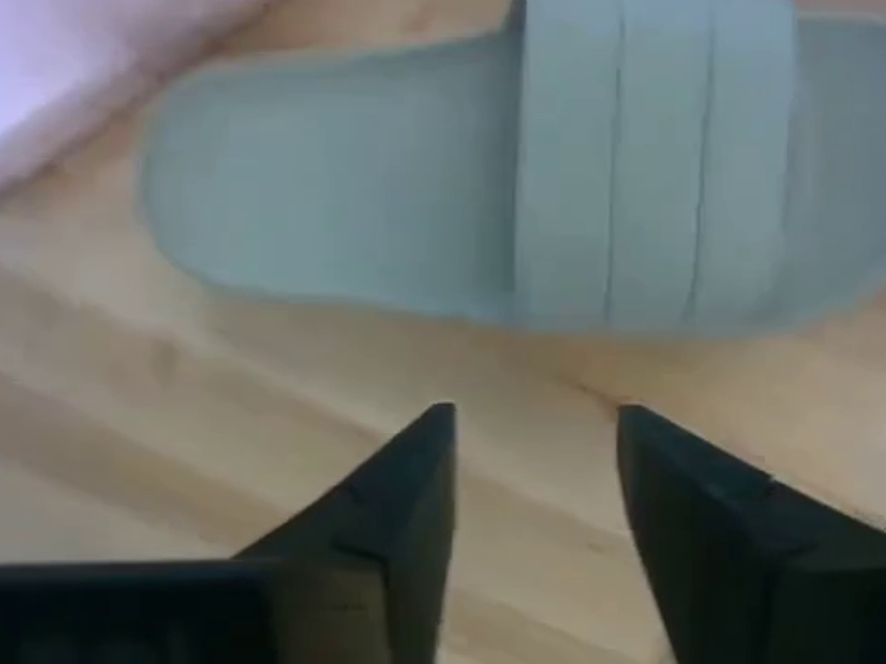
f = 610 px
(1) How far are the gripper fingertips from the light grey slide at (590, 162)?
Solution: 7.4 centimetres
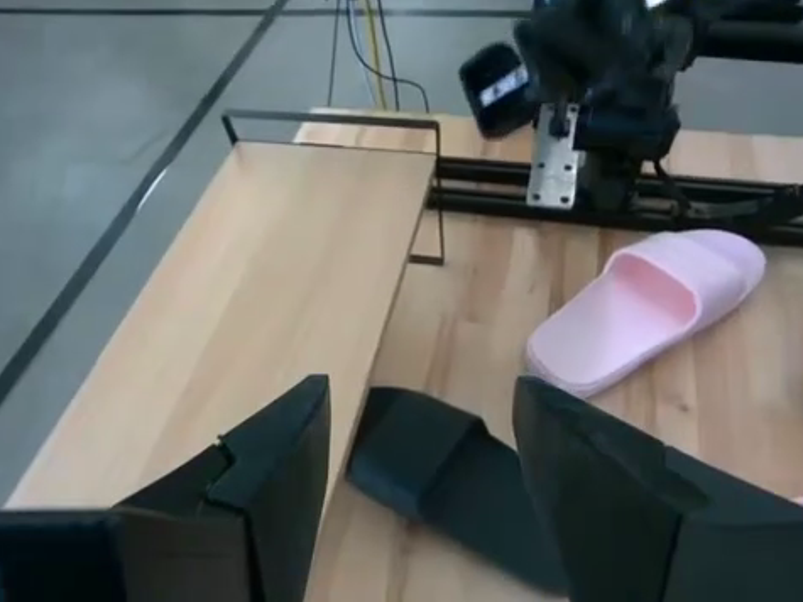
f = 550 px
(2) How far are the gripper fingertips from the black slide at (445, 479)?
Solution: 32.7 centimetres
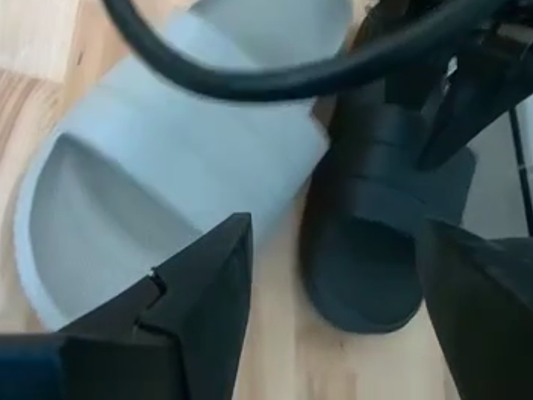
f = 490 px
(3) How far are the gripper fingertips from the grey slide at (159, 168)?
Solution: 10.4 centimetres
